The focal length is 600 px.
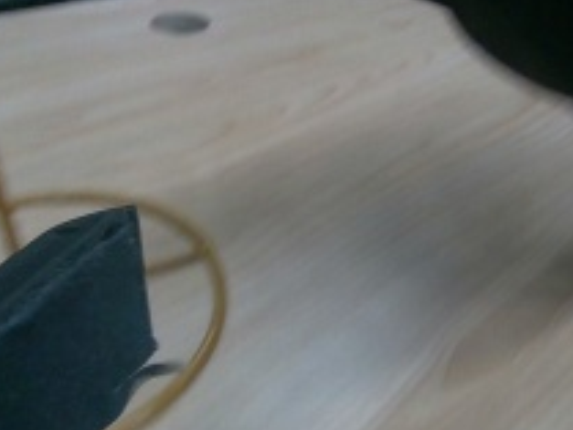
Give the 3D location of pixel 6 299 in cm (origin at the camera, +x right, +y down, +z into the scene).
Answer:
(-3.0, 0.9, 6.9)

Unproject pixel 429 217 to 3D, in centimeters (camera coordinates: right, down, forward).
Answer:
(8.1, 0.2, 33.0)

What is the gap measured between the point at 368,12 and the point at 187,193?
1.117 ft

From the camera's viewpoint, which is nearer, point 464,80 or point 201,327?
point 201,327

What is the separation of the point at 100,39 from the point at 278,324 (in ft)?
1.096

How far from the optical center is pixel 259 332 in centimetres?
26.3

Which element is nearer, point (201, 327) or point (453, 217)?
point (201, 327)

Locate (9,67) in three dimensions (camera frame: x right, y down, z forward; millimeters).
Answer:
(-196, -106, 456)

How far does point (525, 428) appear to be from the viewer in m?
0.225

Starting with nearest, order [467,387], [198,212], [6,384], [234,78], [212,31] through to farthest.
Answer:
[6,384] < [467,387] < [198,212] < [234,78] < [212,31]

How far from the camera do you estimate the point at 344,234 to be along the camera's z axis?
12.47 inches

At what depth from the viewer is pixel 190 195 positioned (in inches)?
13.35

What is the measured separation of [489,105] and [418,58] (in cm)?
9.0

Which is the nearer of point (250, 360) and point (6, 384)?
point (6, 384)

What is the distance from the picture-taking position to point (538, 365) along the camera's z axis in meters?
0.249

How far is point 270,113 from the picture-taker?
1.368ft

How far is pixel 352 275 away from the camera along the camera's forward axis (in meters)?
0.292

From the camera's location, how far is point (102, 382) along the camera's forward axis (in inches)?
3.31

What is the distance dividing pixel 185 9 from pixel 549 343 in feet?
1.462

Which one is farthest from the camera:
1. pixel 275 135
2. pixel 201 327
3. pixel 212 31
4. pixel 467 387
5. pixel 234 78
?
pixel 212 31

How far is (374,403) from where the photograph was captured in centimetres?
23.5

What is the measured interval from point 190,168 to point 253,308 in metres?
0.119

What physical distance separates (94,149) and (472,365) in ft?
0.830
